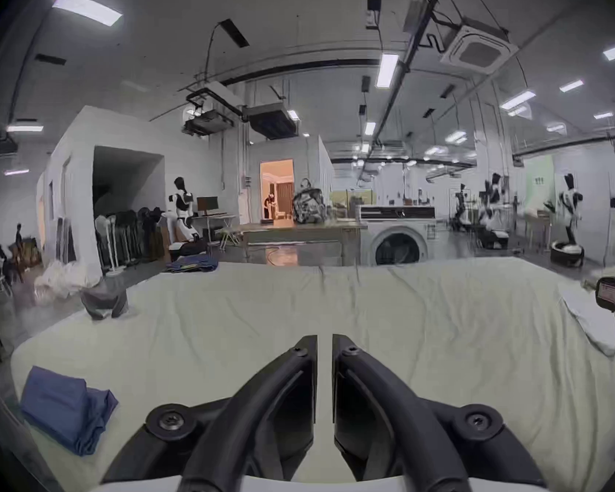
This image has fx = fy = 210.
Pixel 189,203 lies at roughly 345.6 cm from the camera.
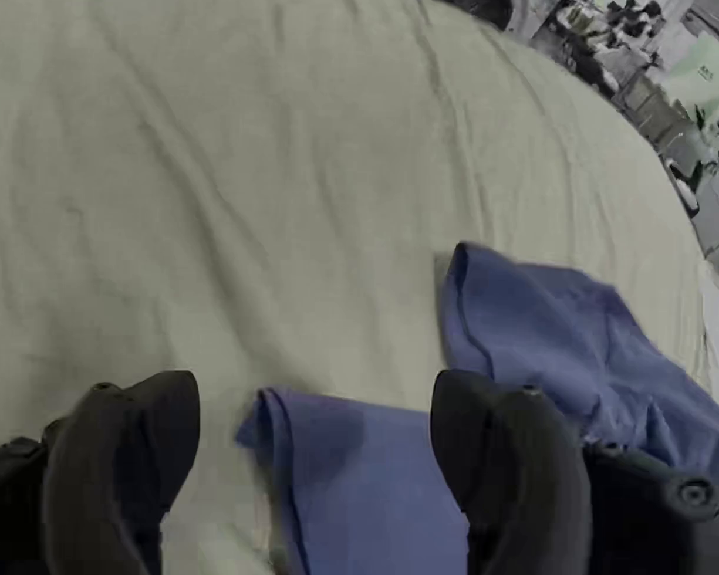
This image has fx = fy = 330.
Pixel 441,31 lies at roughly 39.1 cm from the camera.
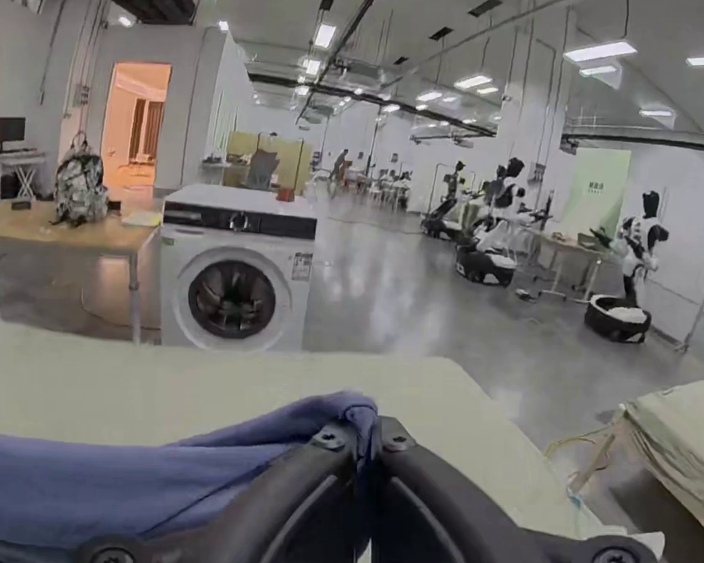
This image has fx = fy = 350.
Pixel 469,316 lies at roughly 307.6 cm from the camera.
